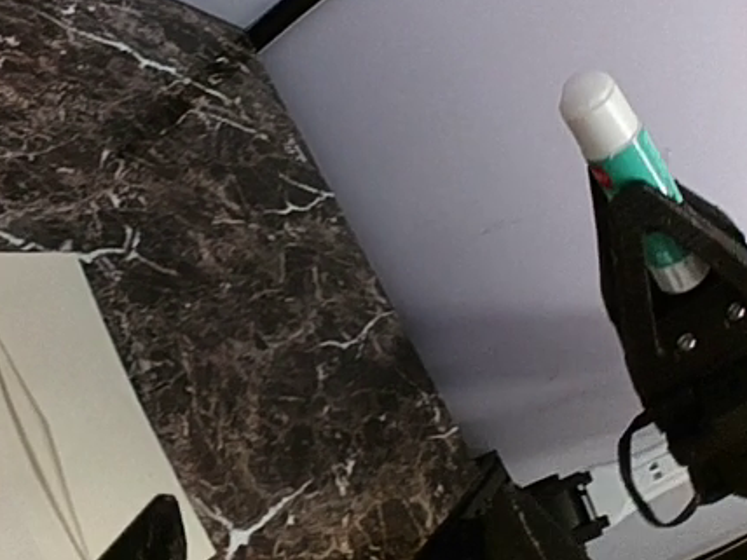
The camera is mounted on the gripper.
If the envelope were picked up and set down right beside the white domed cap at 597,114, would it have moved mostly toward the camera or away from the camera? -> Toward the camera
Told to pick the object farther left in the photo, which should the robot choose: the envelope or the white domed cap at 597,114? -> The envelope
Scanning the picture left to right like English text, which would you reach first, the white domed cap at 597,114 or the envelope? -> The envelope
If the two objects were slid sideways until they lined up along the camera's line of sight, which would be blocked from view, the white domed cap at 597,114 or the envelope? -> The envelope
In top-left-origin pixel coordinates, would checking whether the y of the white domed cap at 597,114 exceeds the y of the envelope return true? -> No
